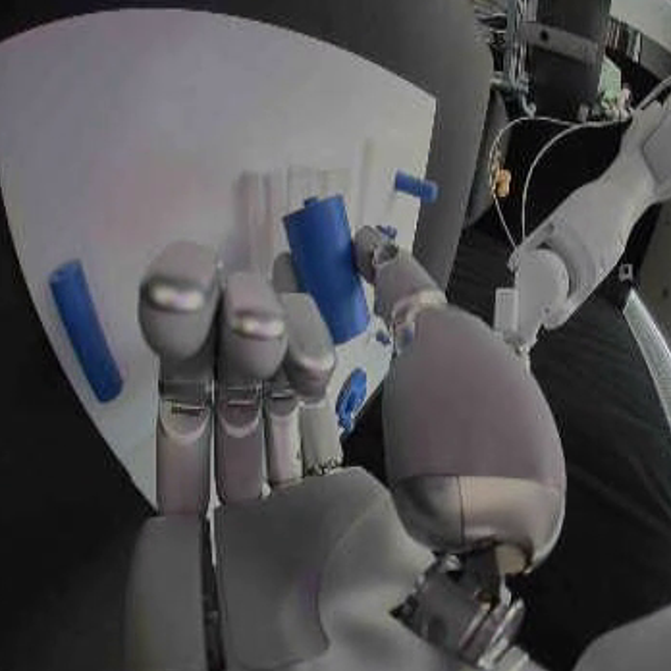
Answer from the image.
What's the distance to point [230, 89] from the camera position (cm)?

9.7cm

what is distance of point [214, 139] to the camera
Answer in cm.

10.3cm

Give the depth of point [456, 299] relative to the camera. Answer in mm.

1443mm

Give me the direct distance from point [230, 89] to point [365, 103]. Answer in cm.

11.6cm

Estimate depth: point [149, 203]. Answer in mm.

92mm

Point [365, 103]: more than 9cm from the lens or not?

yes

